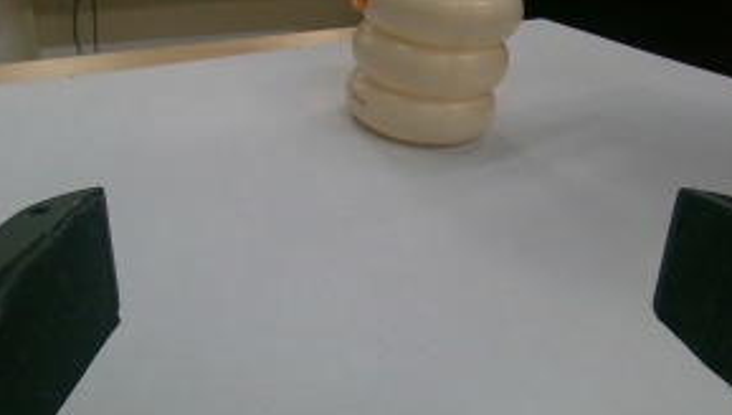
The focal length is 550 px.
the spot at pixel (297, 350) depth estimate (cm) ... 20.4
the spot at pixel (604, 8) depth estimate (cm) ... 99.6
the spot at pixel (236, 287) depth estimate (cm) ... 22.8
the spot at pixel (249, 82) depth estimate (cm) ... 42.4
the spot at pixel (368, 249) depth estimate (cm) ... 26.4
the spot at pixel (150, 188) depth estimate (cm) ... 27.9
